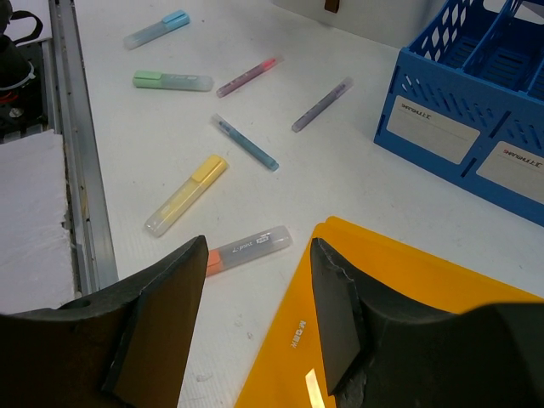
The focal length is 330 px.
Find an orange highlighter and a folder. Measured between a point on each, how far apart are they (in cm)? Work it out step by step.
Orange highlighter: at (246, 249), depth ~ 34.4 cm
Folder: at (391, 263), depth ~ 32.9 cm
Difference in the image plane ~ 14.5 cm
Depth difference = 34.4 - 32.9 = 1.5 cm
Total distance = sqrt(difference in the image plane**2 + depth difference**2) = sqrt(14.5**2 + 1.5**2) = 14.6 cm
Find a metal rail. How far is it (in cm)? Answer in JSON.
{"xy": [85, 170], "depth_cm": 43.3}
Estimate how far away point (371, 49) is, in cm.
50.5
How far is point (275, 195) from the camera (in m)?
0.380
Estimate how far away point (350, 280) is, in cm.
9.4
